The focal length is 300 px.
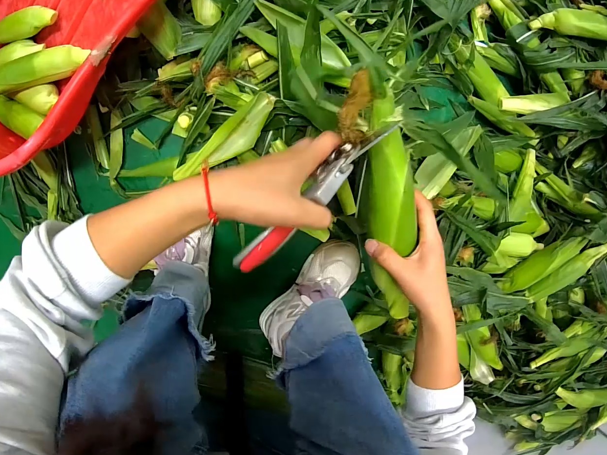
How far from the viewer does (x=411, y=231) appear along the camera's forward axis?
0.990 ft

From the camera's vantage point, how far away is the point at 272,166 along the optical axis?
235 mm

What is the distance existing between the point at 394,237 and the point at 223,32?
0.331 metres

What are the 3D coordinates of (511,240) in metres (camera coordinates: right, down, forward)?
(0.406, 0.034, 0.488)

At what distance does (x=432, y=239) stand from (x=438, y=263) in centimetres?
2.7

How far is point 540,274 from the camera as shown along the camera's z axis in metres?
0.476

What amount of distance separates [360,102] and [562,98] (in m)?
0.518

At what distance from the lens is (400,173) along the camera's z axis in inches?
10.61

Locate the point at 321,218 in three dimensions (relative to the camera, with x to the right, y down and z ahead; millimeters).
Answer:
(14, -7, 237)

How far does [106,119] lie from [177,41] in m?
0.187

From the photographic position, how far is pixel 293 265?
0.552 metres

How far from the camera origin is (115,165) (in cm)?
42.1

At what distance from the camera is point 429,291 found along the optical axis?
0.965 ft

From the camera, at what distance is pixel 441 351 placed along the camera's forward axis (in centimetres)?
30.3

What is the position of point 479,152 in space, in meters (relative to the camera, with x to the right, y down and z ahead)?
(0.312, -0.127, 0.458)

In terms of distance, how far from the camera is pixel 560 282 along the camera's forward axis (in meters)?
0.454

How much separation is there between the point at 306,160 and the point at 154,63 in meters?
0.326
